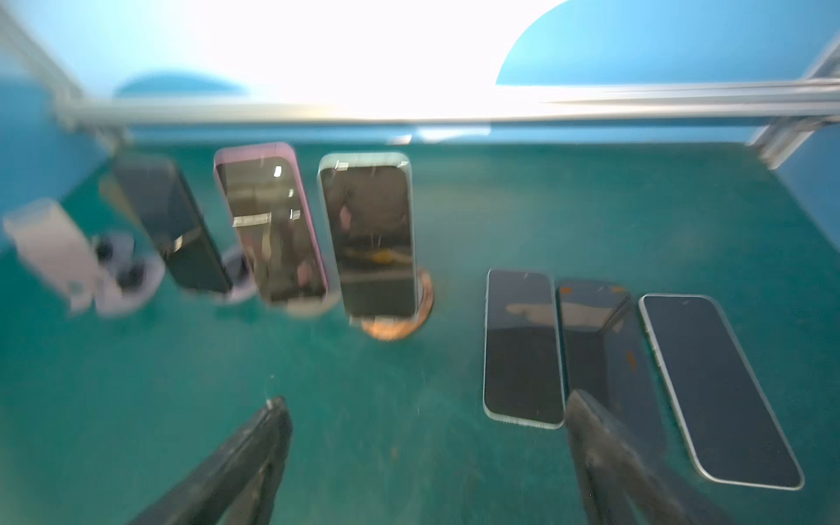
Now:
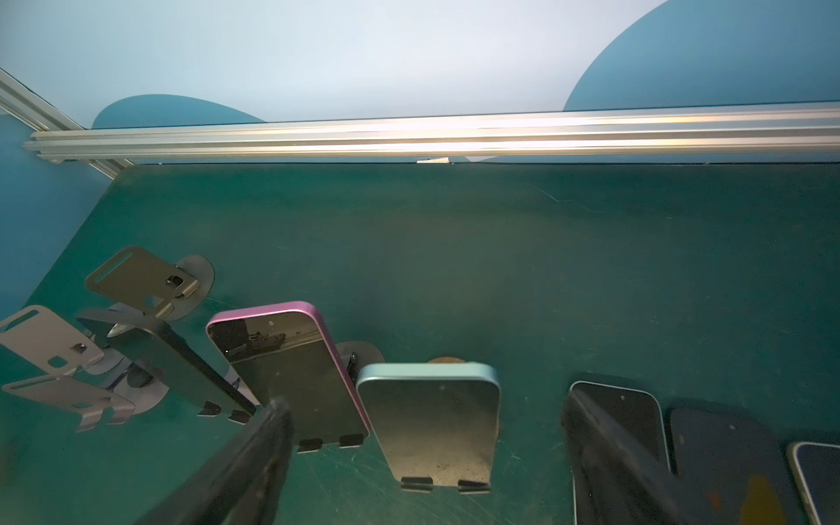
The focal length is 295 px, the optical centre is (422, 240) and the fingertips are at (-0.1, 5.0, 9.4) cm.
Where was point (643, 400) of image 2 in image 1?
[540, 277]
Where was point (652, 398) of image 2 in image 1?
[547, 276]
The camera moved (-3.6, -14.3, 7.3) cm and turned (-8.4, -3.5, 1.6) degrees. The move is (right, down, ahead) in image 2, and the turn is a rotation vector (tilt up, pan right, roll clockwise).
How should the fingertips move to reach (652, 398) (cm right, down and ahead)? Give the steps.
Match in image 1: (547, 276)
Lens distortion: small
With the camera's turn undone = (547, 276) rotated by (8.4, 3.5, -1.6) degrees = (568, 229)
Disparity in y = 229 - 398 = -169 px
Pixels from centre = 229 - 240 = -11 px
Depth = (focal length × move down - pixels from centre × move ahead) / disparity = (295 × (-14.3) - (-11) × 7.3) / (-169) = (-4218.5 - (-80.3)) / (-169) = -4138.2 / (-169) = 24.5 cm
Right of the camera ≈ 19.1 cm
Down from the camera ≈ 12.3 cm
Offset = (right, down, depth) - fingertips = (19.1, 12.3, 24.5) - (-0.1, 5.0, 9.4) = (19.2, 7.3, 15.1) cm
Would closing now pinch that exact spot? no
